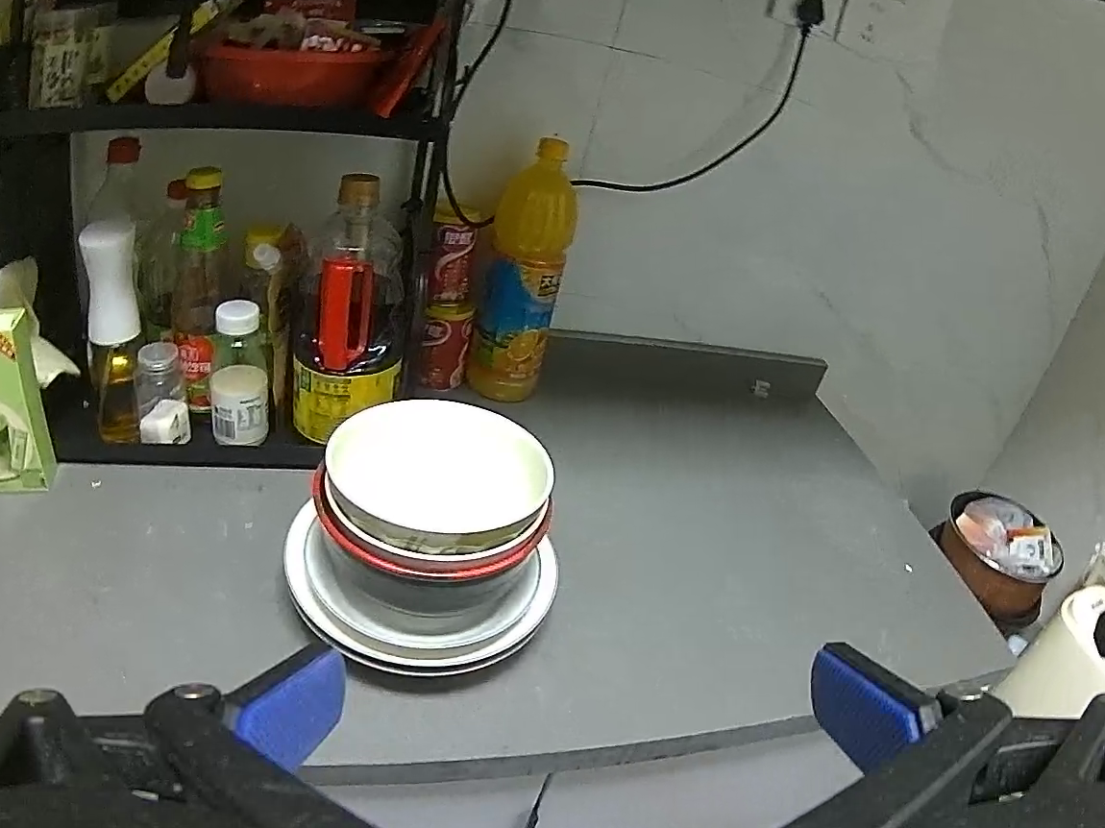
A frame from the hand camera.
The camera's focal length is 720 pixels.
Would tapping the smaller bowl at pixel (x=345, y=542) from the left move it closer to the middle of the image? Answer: yes
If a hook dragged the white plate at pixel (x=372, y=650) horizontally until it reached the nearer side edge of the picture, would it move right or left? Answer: left
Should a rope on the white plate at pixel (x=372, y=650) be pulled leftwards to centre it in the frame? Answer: no
